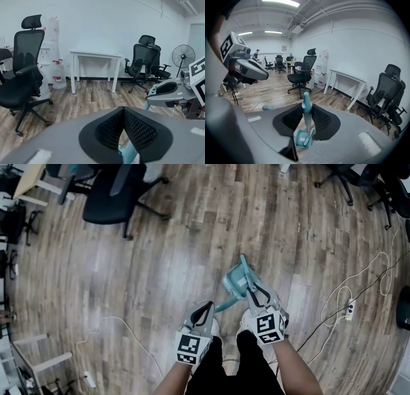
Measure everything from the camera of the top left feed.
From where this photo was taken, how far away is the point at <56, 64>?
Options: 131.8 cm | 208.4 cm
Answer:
131.8 cm
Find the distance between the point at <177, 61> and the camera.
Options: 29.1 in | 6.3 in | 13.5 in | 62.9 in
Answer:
62.9 in
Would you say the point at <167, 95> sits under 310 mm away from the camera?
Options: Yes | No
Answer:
Yes
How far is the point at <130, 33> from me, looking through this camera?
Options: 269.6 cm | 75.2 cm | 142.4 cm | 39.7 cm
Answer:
142.4 cm
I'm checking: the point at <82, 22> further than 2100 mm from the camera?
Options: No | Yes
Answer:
No
